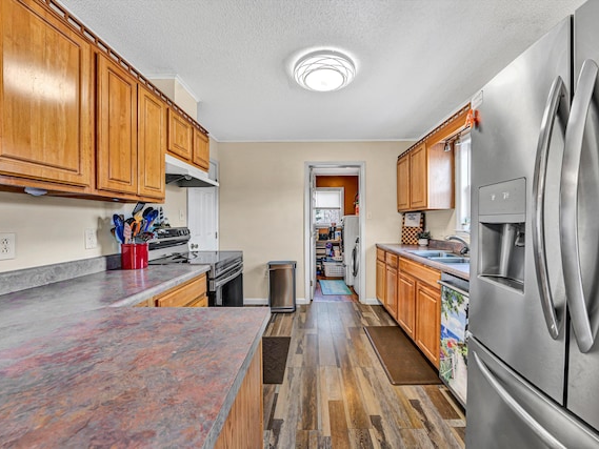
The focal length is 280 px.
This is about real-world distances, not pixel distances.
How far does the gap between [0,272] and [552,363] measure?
2.13 meters

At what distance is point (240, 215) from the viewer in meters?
4.20

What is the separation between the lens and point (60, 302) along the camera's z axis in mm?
1219

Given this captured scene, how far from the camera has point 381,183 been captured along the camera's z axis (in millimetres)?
4059

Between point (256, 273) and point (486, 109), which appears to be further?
point (256, 273)

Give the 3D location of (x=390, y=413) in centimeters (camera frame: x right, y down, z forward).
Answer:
(58, 121, 178)

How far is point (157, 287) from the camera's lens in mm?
1507

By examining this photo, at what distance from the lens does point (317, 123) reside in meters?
3.42

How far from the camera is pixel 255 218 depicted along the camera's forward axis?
165 inches

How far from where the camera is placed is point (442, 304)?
1979mm

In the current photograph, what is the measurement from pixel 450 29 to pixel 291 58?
1.06m

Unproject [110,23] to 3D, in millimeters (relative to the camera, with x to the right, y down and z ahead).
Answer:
(-1144, -1219, 1771)

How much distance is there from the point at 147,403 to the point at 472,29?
7.63 ft

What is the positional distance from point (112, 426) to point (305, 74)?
229cm

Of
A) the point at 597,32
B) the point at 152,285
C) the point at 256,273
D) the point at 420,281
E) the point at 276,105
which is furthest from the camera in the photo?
the point at 256,273

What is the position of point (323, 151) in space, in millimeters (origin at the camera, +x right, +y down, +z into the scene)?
(363, -1057, 4105)

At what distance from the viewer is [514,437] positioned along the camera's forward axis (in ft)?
2.84

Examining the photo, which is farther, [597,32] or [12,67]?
[12,67]

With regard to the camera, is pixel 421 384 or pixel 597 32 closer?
pixel 597 32

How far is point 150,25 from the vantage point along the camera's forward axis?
178 centimetres

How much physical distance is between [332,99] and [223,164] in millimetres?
2058

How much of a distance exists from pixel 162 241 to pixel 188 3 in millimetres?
1811

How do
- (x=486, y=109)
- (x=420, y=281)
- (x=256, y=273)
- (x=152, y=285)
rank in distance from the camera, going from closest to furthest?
(x=486, y=109) → (x=152, y=285) → (x=420, y=281) → (x=256, y=273)
